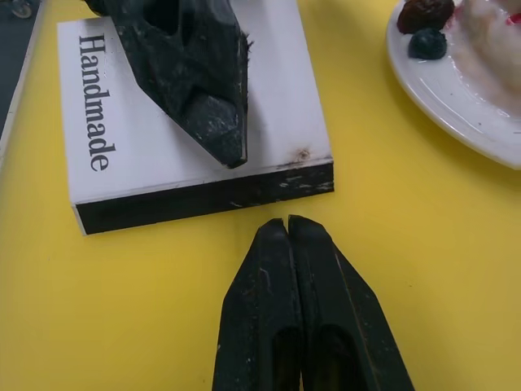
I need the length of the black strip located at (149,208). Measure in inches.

Roughly 3.3 inches

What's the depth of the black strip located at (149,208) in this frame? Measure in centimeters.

Roughly 10.4 centimeters

